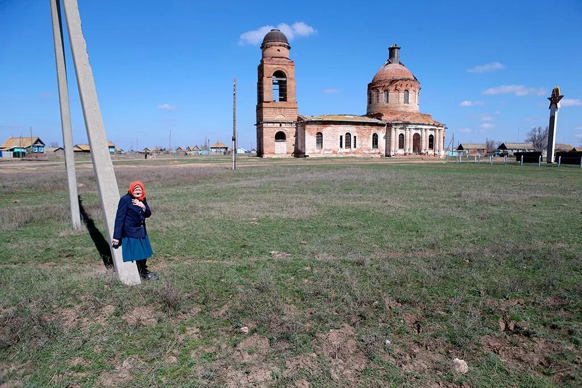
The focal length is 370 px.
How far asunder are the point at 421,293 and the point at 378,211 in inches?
216

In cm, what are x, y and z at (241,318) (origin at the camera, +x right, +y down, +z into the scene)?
(-52, 132, 395)

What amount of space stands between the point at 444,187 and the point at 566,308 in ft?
39.1

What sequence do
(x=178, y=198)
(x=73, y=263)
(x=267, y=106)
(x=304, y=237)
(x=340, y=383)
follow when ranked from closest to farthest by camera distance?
(x=340, y=383), (x=73, y=263), (x=304, y=237), (x=178, y=198), (x=267, y=106)

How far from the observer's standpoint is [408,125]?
170 ft

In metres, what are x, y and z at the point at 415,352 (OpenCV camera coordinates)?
(1.16, 1.48, 3.49)

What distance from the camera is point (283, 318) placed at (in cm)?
388

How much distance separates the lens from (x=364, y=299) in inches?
170

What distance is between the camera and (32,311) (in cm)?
389

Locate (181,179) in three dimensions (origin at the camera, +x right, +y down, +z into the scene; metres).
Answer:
(-5.72, -0.77, 19.42)

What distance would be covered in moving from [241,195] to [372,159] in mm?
33704

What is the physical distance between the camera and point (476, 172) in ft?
81.9

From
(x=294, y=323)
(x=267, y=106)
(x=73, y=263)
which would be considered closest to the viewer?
(x=294, y=323)

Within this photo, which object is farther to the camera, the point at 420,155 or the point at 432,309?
the point at 420,155

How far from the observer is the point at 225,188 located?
51.5 feet

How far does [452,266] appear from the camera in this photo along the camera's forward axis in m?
5.41

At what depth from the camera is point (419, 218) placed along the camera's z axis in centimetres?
884

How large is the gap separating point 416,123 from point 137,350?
53618mm

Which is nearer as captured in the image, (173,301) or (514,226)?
(173,301)

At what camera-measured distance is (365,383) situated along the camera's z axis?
3.08m

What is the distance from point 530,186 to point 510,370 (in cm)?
1542

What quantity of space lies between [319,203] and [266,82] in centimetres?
3959
